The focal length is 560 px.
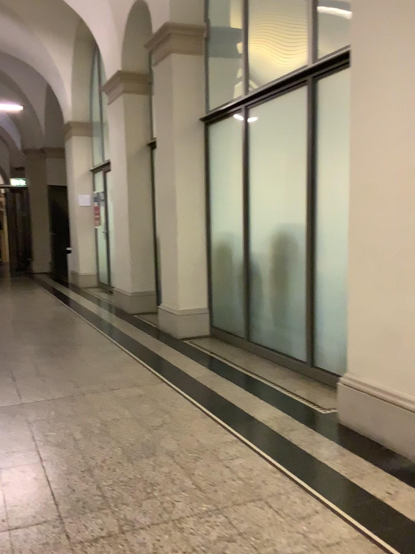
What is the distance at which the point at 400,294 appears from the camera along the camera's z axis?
2.76 meters

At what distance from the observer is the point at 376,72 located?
9.26 ft

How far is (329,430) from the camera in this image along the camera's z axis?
3.12m

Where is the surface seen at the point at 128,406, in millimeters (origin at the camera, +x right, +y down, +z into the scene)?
(-506, 825, 3567)

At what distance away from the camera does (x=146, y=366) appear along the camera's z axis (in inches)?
176

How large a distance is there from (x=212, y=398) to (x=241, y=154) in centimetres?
224

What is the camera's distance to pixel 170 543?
2027mm

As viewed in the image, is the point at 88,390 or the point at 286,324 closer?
the point at 88,390

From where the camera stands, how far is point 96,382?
408 cm

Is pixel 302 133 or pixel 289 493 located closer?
pixel 289 493

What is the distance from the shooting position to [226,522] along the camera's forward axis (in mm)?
2170

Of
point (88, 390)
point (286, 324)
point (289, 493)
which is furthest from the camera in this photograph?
point (286, 324)

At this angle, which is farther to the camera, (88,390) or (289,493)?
(88,390)

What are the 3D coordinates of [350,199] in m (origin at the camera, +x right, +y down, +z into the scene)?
(0.77, -0.41, 3.04)

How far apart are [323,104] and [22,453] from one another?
285 cm

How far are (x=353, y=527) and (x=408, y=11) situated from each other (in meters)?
2.27

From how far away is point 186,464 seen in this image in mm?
2707

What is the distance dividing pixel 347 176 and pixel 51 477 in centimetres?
223

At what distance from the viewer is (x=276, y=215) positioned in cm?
443

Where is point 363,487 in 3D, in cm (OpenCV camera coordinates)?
(67, 91, 244)

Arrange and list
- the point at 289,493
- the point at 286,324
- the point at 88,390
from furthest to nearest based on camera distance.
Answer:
the point at 286,324
the point at 88,390
the point at 289,493

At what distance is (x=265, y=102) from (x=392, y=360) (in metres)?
2.50

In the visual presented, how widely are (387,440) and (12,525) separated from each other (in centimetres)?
181
